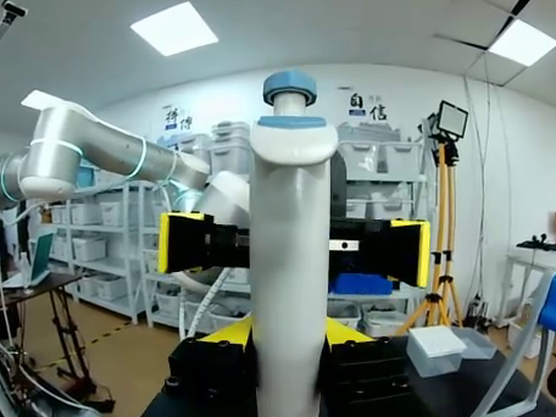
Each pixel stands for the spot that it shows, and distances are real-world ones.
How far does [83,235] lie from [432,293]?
390.5 cm

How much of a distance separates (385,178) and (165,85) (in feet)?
8.804

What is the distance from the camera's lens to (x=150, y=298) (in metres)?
2.183

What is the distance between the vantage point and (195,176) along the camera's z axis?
0.693 metres

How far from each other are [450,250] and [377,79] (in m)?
1.738

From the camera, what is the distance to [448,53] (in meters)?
1.707

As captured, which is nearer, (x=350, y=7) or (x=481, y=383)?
(x=481, y=383)

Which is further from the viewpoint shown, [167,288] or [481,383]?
[167,288]

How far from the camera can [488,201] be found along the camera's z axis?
76.47 inches

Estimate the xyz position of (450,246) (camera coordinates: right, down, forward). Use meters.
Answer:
(1.338, 0.280, 1.660)

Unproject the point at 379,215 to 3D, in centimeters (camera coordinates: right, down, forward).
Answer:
(67.6, 3.8, 162.0)

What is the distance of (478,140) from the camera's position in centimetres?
196.9

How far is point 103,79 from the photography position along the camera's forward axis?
2.218 metres

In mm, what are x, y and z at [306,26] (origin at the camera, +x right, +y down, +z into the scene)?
(217, -1534, 1754)

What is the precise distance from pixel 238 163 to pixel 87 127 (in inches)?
61.28

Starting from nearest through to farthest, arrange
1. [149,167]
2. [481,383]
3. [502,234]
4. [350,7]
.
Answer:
1. [481,383]
2. [149,167]
3. [350,7]
4. [502,234]

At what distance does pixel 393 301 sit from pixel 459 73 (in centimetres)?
248.3

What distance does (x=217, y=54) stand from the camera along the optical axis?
2155 millimetres

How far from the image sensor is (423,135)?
158.0cm

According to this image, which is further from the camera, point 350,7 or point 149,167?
point 350,7

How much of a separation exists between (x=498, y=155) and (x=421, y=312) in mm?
1908

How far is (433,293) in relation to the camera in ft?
4.772

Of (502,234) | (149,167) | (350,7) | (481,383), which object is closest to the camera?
(481,383)
